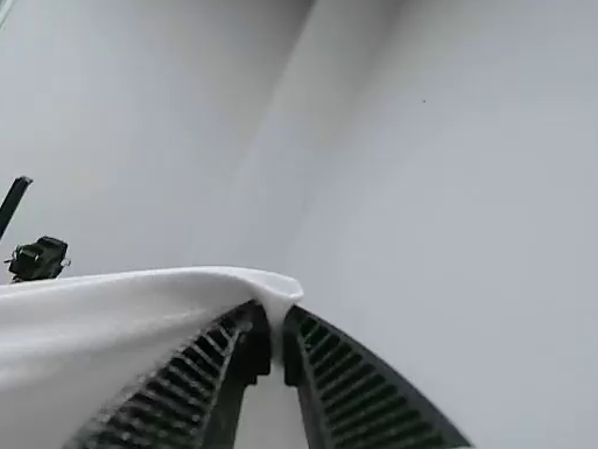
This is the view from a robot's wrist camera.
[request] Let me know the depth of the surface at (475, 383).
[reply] about 3.0 ft
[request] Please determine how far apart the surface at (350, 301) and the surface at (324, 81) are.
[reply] about 4.1 ft
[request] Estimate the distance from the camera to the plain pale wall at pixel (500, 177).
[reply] about 3.7 ft
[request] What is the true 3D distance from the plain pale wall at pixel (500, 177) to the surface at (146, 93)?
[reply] about 6.1 ft
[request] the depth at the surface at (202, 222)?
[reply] about 8.1 ft
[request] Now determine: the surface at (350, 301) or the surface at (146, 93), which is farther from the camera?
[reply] the surface at (146, 93)
